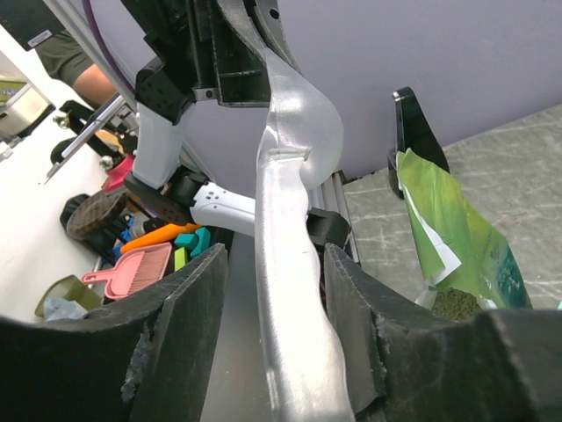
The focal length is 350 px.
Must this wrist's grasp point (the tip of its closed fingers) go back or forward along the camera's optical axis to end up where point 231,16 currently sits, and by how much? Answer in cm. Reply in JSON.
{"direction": "forward", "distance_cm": 9.2}

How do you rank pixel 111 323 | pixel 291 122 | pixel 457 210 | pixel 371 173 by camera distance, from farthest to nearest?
pixel 371 173 → pixel 457 210 → pixel 291 122 → pixel 111 323

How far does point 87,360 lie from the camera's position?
0.05 metres

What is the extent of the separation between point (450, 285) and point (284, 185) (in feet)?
0.61

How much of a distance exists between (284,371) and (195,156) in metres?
0.74

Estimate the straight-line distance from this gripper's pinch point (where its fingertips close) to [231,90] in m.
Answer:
0.17

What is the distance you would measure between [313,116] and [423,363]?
0.14 meters

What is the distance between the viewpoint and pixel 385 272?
601 millimetres

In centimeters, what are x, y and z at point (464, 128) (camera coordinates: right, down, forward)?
(39.5, -18.0, 76.7)

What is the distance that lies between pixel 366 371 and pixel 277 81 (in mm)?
145

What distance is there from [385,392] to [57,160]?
0.95 metres

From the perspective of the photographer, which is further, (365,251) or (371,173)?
(371,173)

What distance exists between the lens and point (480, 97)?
2.362ft

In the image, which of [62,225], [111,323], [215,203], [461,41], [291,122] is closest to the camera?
[111,323]

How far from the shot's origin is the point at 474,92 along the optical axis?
0.71 metres

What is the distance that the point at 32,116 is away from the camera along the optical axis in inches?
87.50

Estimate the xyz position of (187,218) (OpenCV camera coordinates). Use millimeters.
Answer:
(-169, 16, 583)

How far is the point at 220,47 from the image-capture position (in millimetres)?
262

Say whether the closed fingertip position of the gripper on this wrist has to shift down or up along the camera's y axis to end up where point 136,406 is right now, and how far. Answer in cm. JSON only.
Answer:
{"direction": "down", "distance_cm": 2.1}

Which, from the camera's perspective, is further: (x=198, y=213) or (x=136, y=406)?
(x=198, y=213)

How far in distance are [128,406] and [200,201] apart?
1.716 feet

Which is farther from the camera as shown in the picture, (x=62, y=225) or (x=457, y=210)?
(x=62, y=225)

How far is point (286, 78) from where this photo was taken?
0.581 feet

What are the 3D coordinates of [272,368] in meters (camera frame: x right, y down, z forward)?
(-0.004, 0.046, 0.099)

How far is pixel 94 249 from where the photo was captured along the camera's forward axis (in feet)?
6.79

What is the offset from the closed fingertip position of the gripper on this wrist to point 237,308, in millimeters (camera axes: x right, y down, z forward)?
(-94, 177, 533)

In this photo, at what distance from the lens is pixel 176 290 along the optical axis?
0.303ft
